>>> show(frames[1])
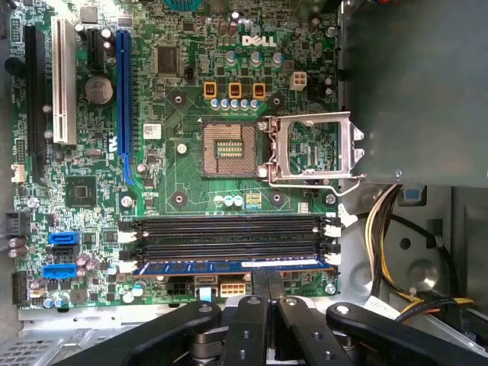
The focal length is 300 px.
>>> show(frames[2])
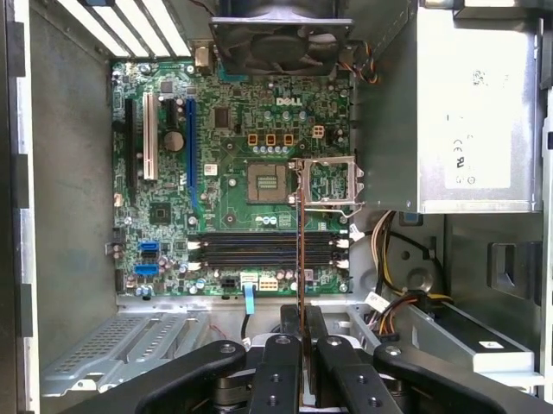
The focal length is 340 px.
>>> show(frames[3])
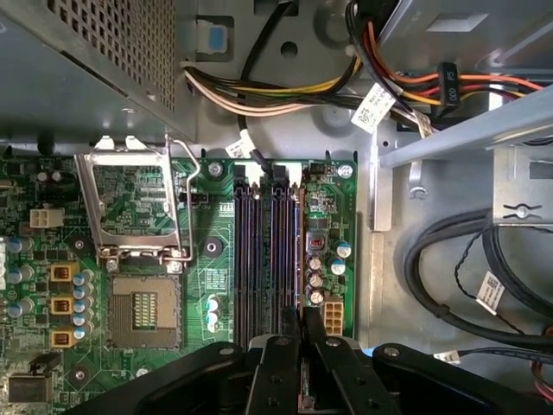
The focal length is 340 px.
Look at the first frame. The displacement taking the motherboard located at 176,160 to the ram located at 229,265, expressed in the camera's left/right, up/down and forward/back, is 1.6 in to the right, 3.0 in down and 0.6 in back.
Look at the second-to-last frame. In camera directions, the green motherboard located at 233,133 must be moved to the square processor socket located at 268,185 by 1.4 in to the right, 2.1 in down and 0.1 in forward.
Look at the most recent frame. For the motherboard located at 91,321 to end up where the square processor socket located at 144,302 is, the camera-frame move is 1.2 in to the right, 0.4 in up and 0.0 in back.
